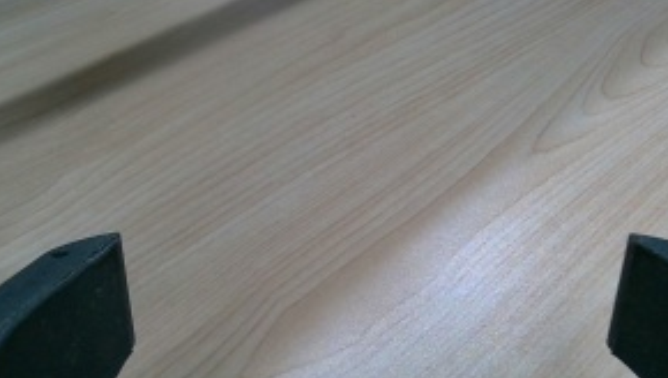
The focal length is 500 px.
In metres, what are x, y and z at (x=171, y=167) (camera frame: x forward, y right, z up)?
(0.201, -0.066, 0.009)

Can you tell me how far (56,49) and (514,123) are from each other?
26.6cm

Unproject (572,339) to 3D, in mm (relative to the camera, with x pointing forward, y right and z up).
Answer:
(126, 61, -39)

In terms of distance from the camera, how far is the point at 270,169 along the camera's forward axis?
193 mm

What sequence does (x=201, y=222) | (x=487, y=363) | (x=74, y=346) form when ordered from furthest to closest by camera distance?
(x=201, y=222), (x=487, y=363), (x=74, y=346)

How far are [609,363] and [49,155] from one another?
0.735 feet

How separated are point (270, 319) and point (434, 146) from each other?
9.2cm

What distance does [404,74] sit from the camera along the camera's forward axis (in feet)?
0.763

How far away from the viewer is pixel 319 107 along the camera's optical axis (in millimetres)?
221

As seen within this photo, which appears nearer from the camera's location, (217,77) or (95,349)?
(95,349)

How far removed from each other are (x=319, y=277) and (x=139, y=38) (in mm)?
218

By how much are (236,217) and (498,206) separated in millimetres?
89

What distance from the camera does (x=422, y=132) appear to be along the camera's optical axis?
0.199m

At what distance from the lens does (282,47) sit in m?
0.268

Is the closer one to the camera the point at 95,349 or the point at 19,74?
the point at 95,349

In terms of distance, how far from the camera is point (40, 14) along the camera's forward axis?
1.140 ft

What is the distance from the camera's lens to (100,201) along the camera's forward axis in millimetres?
191

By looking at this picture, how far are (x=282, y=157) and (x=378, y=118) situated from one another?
0.044 meters

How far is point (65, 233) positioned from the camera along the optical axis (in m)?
0.179

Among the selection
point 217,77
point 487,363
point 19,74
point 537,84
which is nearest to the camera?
point 487,363

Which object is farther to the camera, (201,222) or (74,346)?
(201,222)

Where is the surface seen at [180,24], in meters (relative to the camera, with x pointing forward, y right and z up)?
(0.306, -0.093, 0.099)

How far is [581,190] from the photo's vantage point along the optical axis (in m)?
0.165
